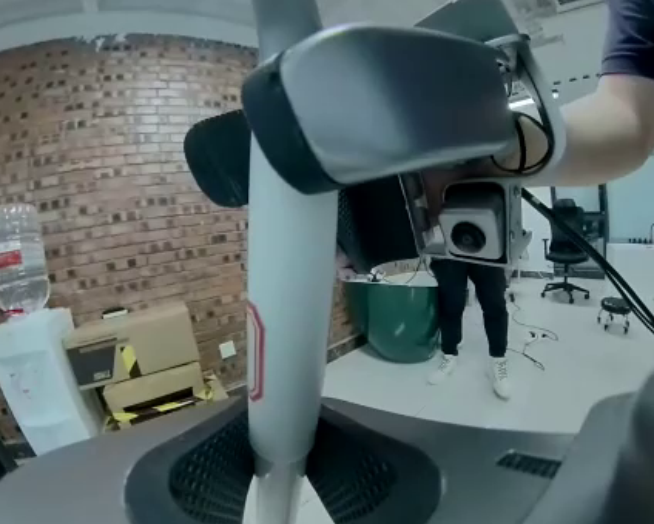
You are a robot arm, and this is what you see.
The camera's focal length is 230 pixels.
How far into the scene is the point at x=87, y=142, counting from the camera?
about 681 millimetres
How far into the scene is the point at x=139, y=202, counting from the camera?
about 884 millimetres
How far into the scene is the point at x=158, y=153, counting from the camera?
about 930 millimetres
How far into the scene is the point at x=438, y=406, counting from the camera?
about 1137 millimetres
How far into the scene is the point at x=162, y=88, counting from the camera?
about 911 millimetres
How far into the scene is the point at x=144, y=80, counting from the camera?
about 835 millimetres
